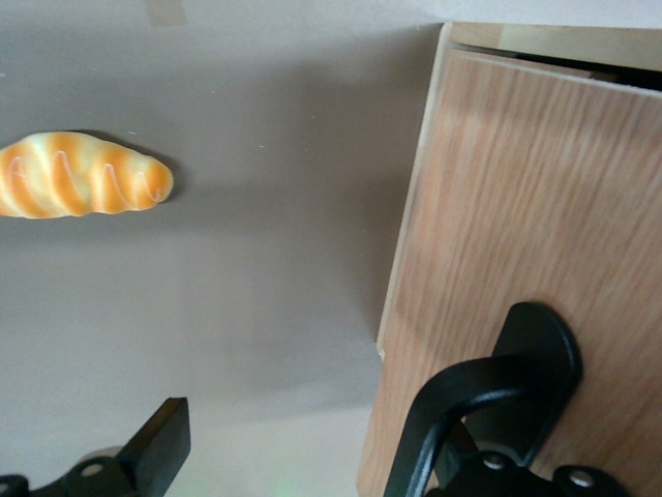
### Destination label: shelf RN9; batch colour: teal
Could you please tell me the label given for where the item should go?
Shelf RN9

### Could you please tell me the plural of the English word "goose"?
Geese

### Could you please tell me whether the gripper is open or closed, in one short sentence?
The gripper is open.

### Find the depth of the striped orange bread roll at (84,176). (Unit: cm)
28.0 centimeters

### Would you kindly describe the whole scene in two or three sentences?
A wooden box-like piece with a black handle stands on the right, on a smooth grey surface. A bread-like item with orange stripes lies at the left edge, partly cut off. Black gripper parts show along the bottom of the photo.

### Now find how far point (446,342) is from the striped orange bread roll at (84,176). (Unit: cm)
26.4 centimeters

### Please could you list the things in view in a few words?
Striped bread-like item, wooden box-like piece, black handle, black gripper parts, grey surface

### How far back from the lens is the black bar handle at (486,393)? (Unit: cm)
12.5 centimeters

